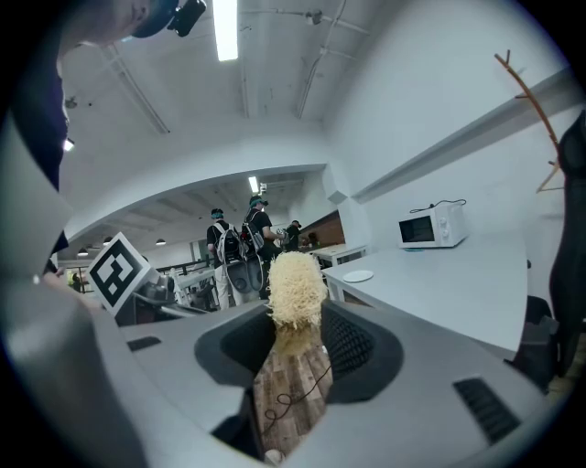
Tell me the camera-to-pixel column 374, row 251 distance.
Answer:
6.1 feet
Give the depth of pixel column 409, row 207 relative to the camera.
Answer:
3.9 feet
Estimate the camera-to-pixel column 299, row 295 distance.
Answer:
0.3 feet
